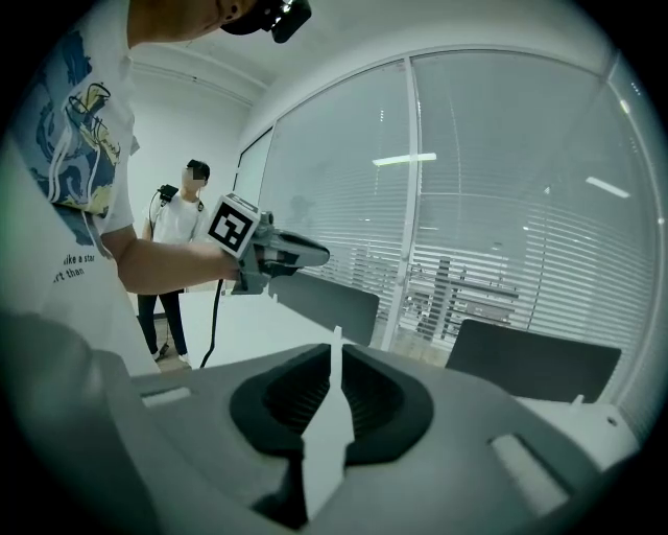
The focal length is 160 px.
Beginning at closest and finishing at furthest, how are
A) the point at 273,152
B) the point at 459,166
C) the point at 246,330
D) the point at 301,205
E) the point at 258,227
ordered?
the point at 258,227 < the point at 459,166 < the point at 246,330 < the point at 301,205 < the point at 273,152

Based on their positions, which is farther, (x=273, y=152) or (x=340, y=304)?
(x=273, y=152)

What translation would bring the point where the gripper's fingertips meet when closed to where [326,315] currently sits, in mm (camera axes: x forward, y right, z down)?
(657, -36, 196)

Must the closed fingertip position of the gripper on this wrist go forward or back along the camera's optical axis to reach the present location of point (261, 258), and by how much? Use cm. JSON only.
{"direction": "forward", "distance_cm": 11.0}

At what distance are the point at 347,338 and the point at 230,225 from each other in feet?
2.191

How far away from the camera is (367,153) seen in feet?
2.162

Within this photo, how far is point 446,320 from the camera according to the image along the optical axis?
0.473 m

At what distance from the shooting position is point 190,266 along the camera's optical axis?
205mm

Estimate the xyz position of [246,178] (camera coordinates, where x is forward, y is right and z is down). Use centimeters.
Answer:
(151.7, -99.2, -98.1)

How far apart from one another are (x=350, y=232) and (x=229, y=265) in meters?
0.570

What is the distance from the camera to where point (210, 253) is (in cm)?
21.4

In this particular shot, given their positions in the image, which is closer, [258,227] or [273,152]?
[258,227]

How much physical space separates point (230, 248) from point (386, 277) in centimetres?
55.4

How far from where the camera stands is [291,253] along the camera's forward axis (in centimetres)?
23.4

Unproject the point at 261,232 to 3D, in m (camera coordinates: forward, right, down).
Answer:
(0.205, -0.102, -0.045)

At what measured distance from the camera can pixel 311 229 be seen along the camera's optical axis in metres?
0.867

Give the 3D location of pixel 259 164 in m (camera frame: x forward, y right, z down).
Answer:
(1.331, -0.750, -1.001)

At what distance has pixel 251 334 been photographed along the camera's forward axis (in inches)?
24.69

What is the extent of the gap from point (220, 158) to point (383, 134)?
2.281 m

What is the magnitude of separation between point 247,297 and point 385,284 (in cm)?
93.7

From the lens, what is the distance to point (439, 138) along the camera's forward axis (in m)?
0.468

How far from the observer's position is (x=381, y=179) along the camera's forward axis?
0.625 m

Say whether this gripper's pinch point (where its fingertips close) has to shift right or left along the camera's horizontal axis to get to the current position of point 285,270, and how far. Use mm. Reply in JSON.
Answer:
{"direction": "left", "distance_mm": 74}

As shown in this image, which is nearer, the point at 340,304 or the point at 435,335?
the point at 435,335

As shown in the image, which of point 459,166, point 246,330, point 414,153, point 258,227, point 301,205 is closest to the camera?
point 258,227

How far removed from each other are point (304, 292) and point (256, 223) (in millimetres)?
706

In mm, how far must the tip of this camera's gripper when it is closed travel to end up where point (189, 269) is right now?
256
